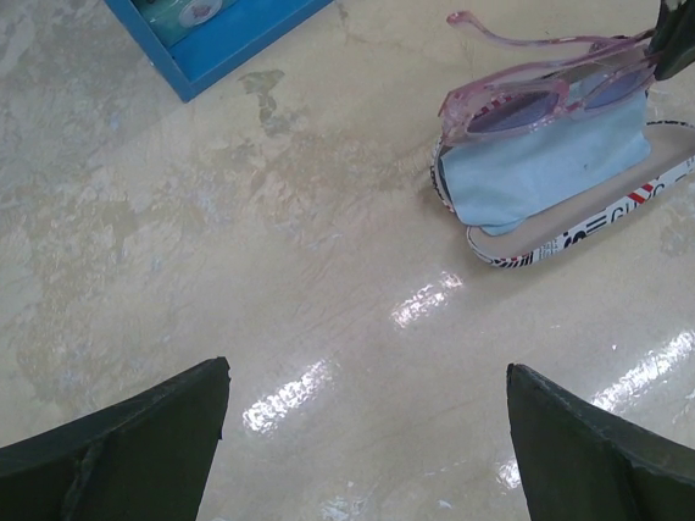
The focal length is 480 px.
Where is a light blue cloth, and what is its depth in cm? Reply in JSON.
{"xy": [501, 182], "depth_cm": 30.6}
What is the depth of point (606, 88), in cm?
27.5
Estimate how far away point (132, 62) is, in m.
0.356
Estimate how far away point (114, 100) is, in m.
0.350
